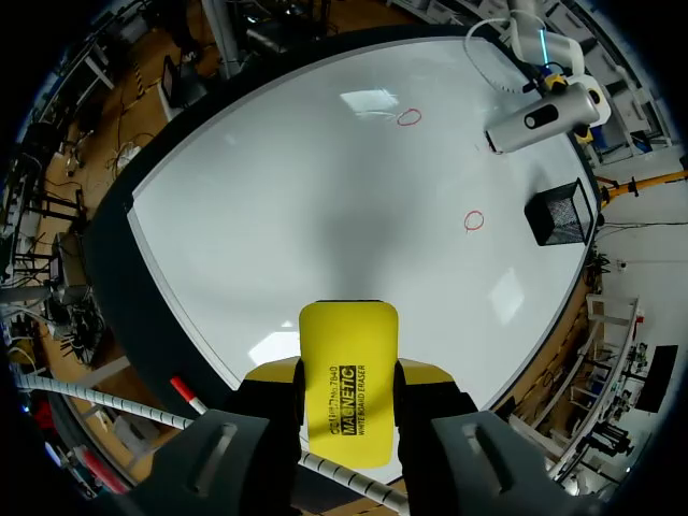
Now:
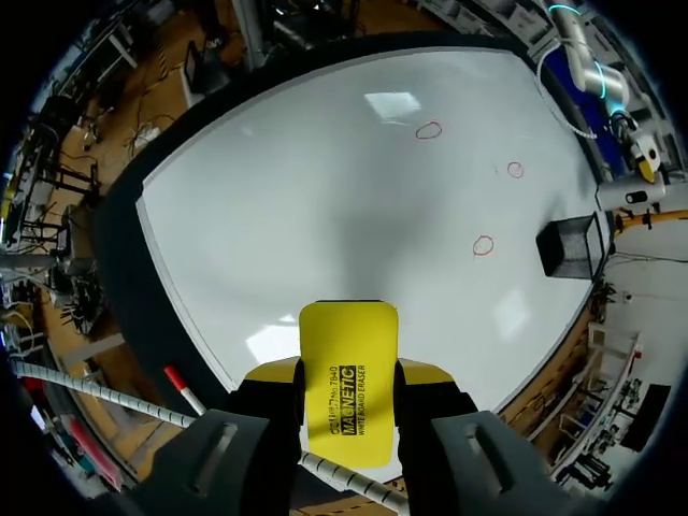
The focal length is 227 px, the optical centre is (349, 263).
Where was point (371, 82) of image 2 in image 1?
[345, 79]
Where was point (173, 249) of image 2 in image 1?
[169, 263]
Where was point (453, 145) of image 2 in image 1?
[431, 131]
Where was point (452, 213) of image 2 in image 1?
[437, 195]
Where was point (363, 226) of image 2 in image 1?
[353, 217]
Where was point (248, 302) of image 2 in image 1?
[249, 305]
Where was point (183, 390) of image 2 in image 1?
[192, 401]
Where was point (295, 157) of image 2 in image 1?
[279, 158]
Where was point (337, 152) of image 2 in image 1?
[319, 149]
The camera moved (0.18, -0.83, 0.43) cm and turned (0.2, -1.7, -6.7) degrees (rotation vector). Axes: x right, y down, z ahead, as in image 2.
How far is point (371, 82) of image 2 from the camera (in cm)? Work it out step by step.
Match in image 1: (345, 79)
Lens distortion: too large to triangulate
Estimated depth ≈ 23.2 cm
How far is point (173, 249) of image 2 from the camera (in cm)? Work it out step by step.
Match in image 1: (169, 263)
Lens distortion: too large to triangulate
Estimated depth ≈ 21.1 cm
